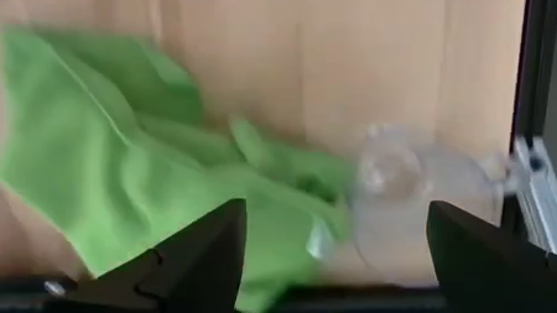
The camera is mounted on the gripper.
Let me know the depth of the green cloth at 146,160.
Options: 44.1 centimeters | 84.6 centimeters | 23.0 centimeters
23.0 centimeters
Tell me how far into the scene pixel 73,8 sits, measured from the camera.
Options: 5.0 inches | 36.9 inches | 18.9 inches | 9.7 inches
9.7 inches
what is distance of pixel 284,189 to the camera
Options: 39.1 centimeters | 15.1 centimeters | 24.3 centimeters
24.3 centimeters
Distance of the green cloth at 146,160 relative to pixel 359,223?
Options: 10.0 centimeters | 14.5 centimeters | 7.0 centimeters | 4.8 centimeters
14.5 centimeters
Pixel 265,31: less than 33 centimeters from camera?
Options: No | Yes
Yes
